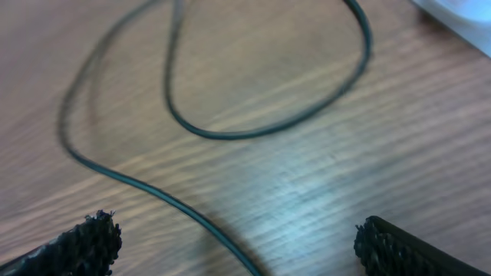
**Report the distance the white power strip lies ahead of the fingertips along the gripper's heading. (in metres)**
0.074

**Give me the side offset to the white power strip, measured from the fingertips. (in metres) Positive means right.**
0.126

